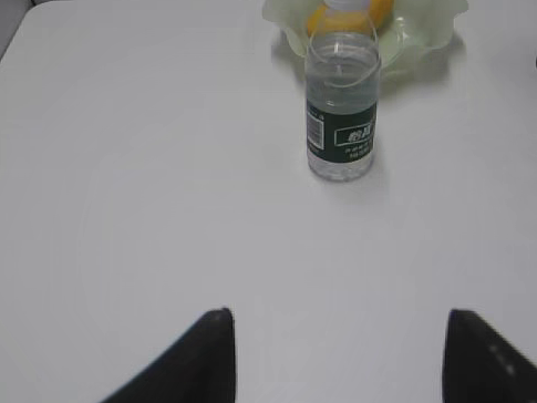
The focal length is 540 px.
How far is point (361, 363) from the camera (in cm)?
36.6
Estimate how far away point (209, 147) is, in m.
0.504
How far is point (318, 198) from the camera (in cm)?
46.3
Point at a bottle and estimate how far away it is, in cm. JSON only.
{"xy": [343, 62], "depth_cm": 39.6}
